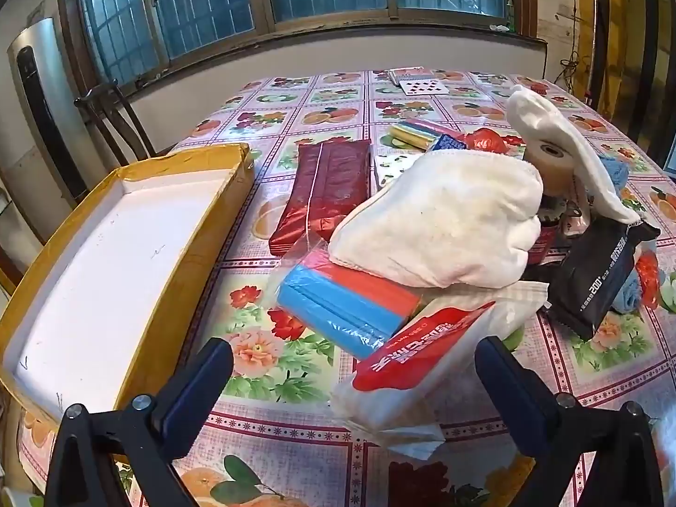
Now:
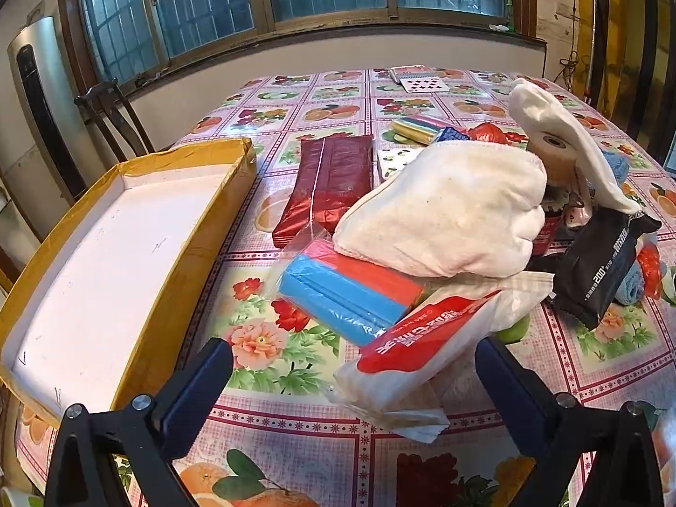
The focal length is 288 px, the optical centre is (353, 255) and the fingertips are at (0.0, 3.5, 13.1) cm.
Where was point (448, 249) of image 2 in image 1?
[442, 260]
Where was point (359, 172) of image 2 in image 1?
[356, 179]
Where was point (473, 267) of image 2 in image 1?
[467, 278]
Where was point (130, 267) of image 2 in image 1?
[130, 272]
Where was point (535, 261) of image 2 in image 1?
[531, 270]
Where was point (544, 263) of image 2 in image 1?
[540, 272]
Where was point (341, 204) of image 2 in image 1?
[337, 212]
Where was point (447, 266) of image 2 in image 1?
[442, 277]
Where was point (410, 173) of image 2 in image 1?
[404, 183]
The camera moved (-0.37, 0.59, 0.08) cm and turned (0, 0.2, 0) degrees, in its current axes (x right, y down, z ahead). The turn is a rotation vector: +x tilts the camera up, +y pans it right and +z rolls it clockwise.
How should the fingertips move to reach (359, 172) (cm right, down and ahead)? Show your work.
In image 1: (356, 179)
Lens distortion: small
With the camera's turn undone = (356, 179) rotated by (0, -0.2, 0) degrees = (355, 179)
Shift in y = 179 − 172 = 7 px, too small to triangulate
Depth ≈ 24.1 cm
Right of the camera ≈ 0.5 cm
Down from the camera ≈ -7.2 cm
Offset = (right, down, depth) − fingertips = (0.5, -7.2, 24.1) − (0.0, 3.5, 13.1) = (0.5, -10.7, 11.0) cm
Would closing now pinch that exact spot? no
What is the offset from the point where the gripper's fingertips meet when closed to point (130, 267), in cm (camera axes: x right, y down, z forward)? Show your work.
In image 1: (130, 272)
Lens distortion: too large to triangulate
Depth ≈ 20.5 cm
Right of the camera ≈ -20.4 cm
Down from the camera ≈ 1.0 cm
Offset = (right, down, depth) − fingertips = (-20.4, 1.0, 20.5) − (0.0, 3.5, 13.1) = (-20.4, -2.5, 7.4) cm
Would closing now pinch that exact spot? no
